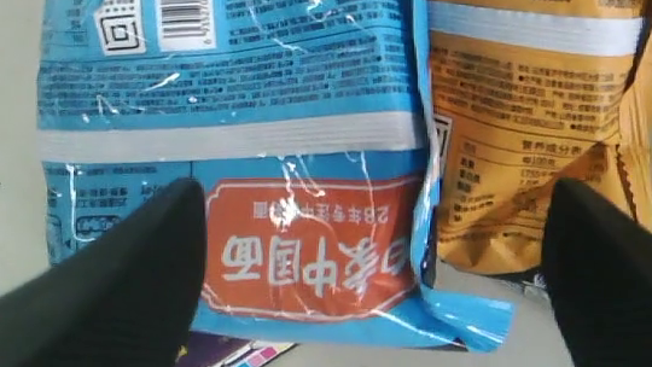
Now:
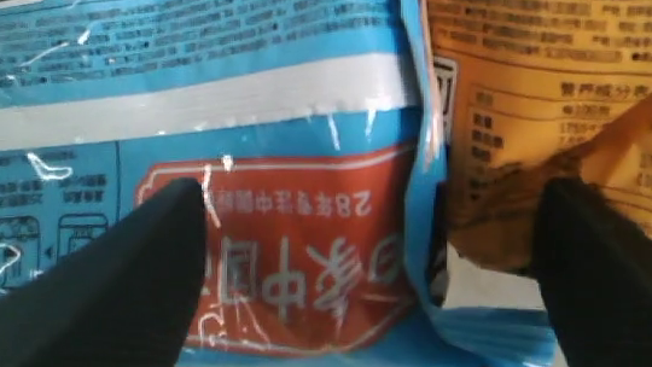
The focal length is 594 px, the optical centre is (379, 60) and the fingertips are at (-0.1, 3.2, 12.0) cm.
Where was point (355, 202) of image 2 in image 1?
[377, 214]
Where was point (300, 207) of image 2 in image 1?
[335, 215]
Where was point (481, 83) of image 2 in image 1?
[467, 136]
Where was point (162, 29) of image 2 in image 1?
[234, 79]
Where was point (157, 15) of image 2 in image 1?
[230, 68]
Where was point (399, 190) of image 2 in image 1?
[409, 207]
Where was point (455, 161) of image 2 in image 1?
[445, 191]
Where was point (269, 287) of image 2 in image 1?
[309, 272]
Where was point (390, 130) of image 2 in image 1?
[405, 165]
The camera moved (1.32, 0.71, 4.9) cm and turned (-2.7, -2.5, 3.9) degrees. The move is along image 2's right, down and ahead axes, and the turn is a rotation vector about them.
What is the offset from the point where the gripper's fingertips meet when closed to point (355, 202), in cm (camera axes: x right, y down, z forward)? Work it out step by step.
Match in image 1: (377, 214)
Lens distortion: small
With the camera's turn undone = (377, 214) rotated by (2.7, 2.5, -3.9) degrees = (412, 184)
Disparity in x = 412 - 355 = 57 px
Pixels from centre = 412 - 379 = 33 px
Depth = (focal length * move right - pixels from centre * move ahead) / disparity = (594 * 1.32 - 33 * 4.9) / 57 = (784.08 - 161.7) / 57 = 622.38 / 57 = 10.9 cm
Right of the camera = (x - centre x) * depth / focal length = (355 - 379) * 10.9 / 594 = -0.4 cm
Down from the camera = (y - centre y) * depth / focal length = (202 - 60) * 10.9 / 594 = 2.6 cm
Offset = (right, down, depth) - fingertips = (-0.4, 2.6, 10.9) - (-0.1, 3.2, 12.0) = (-0.3, -0.6, -1.1) cm
If I closed now, would that point be between the fingertips? yes
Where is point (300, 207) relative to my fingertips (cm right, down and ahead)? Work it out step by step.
Match in image 1: (335, 215)
Lens distortion: small
With the camera's turn undone = (335, 215) rotated by (2.7, 2.5, -3.9) degrees = (371, 187)
Disparity in x = 371 - 300 = 71 px
Pixels from centre = 371 - 379 = -8 px
Depth = (focal length * move right - pixels from centre * move ahead) / disparity = (594 * 1.32 - (-8) * 4.9) / 71 = (784.08 - (-39.2)) / 71 = 823.28 / 71 = 11.6 cm
Right of the camera = (x - centre x) * depth / focal length = (300 - 379) * 11.6 / 594 = -1.5 cm
Down from the camera = (y - centre y) * depth / focal length = (207 - 60) * 11.6 / 594 = 2.9 cm
Offset = (right, down, depth) - fingertips = (-1.5, 2.9, 11.6) - (-0.1, 3.2, 12.0) = (-1.4, -0.3, -0.4) cm
If I closed now, would that point be between the fingertips? yes
